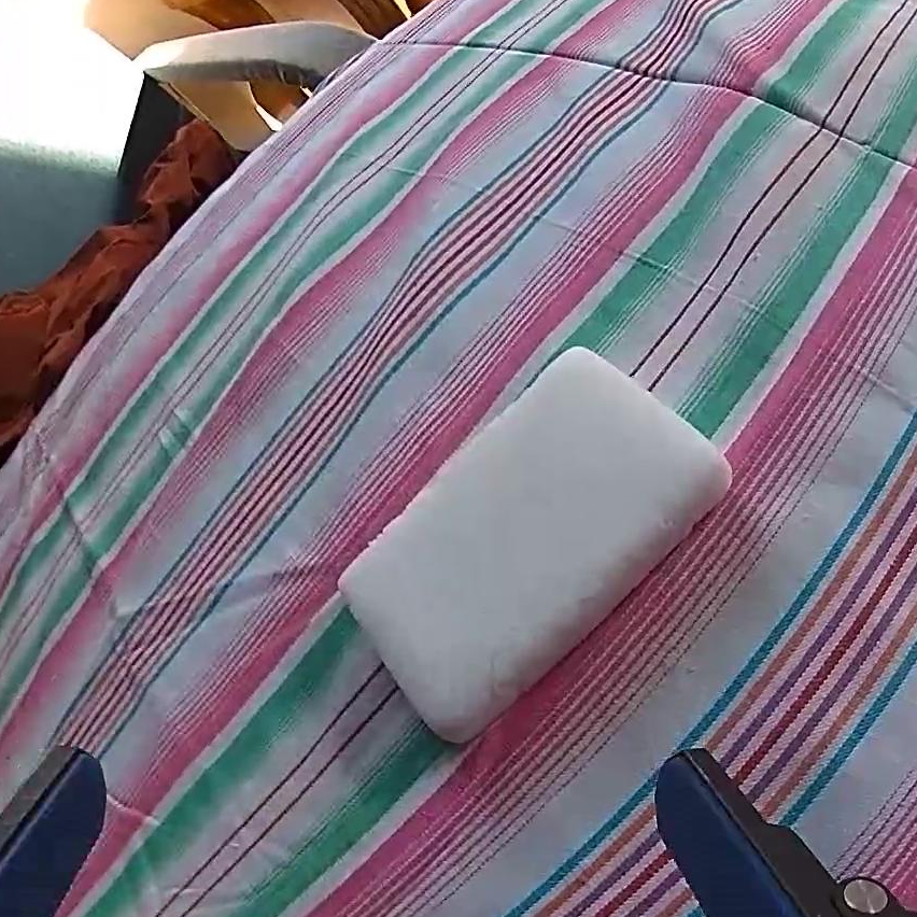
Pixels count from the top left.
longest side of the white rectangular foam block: 3.8 inches
